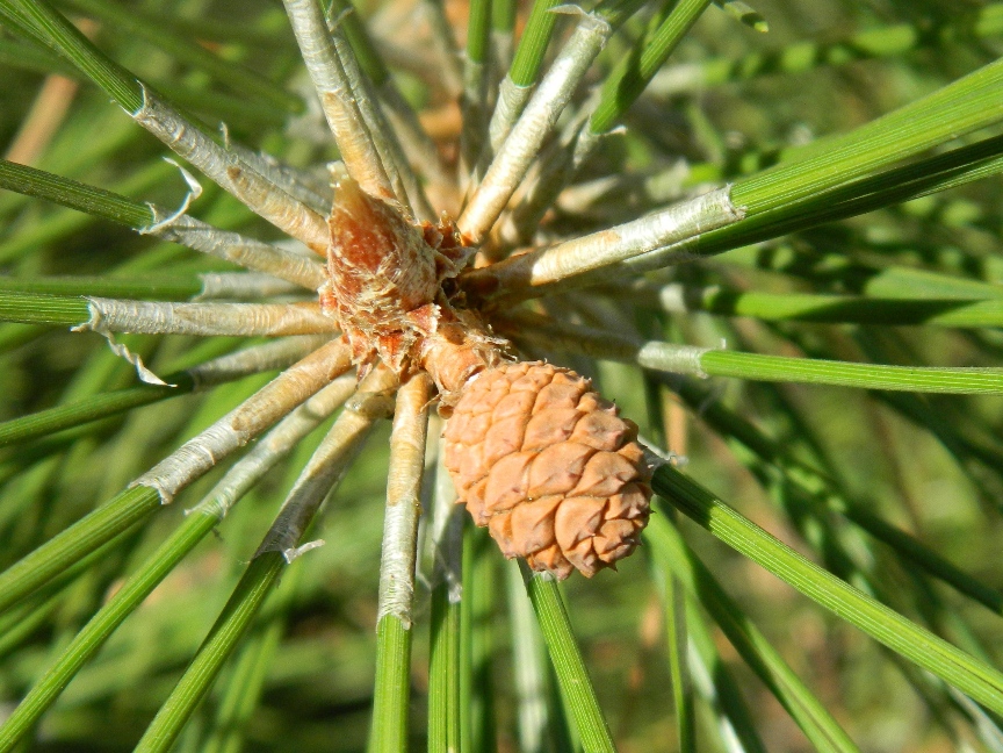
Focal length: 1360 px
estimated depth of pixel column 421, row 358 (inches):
3
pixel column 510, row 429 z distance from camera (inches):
3
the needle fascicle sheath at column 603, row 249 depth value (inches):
3
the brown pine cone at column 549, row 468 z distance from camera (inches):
3
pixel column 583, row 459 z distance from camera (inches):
3
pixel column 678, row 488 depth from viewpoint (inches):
3
